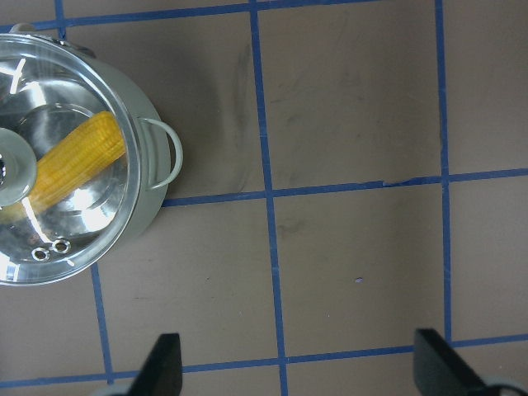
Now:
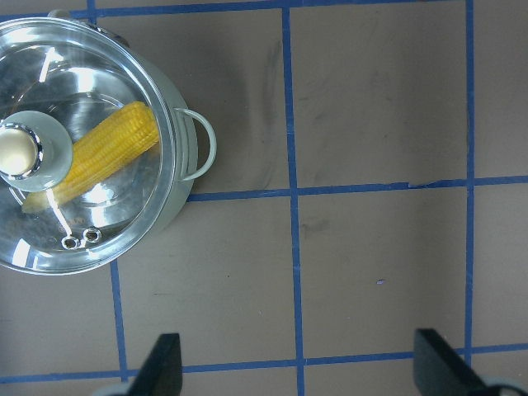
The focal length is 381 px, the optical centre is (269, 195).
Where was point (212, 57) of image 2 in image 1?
[182, 62]
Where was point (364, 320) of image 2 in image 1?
[343, 318]
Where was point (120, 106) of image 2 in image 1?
[90, 115]
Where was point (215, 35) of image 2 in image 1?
[185, 40]
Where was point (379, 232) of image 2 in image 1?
[356, 231]
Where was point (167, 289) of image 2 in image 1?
[148, 293]
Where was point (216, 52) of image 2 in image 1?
[186, 57]
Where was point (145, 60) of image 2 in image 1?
[109, 71]
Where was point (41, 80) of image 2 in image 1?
[12, 92]
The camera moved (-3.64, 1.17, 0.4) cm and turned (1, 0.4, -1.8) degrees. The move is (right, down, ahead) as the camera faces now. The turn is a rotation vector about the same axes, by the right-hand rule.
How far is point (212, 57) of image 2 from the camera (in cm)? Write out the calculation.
Same point in image 1: (182, 62)
Lens distortion: small
Corrected for the turn = (182, 62) rotated by (-1, -0.4, 1.8) degrees = (184, 67)
Parallax in x = 184 − 212 = -28 px
Pixels from centre = 184 − 269 = -85 px
Depth = (focal length × move right − pixels from centre × move ahead) ÷ parallax = (381 × (-3.64) − (-85) × 0.4) ÷ (-28) = (-1386.84 − (-34)) ÷ (-28) = -1352.84 ÷ (-28) = 48.3 cm
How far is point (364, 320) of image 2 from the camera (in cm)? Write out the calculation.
Same point in image 1: (343, 318)
Lens distortion: small
Corrected for the turn = (343, 318) rotated by (-1, -0.4, 1.8) degrees = (337, 327)
Parallax in x = 337 − 364 = -27 px
Pixels from centre = 337 − 269 = 68 px
Depth = (focal length × move right − pixels from centre × move ahead) ÷ parallax = (381 × (-3.64) − 68 × 0.4) ÷ (-27) = (-1386.84 − 27.2) ÷ (-27) = -1414.04 ÷ (-27) = 52.4 cm
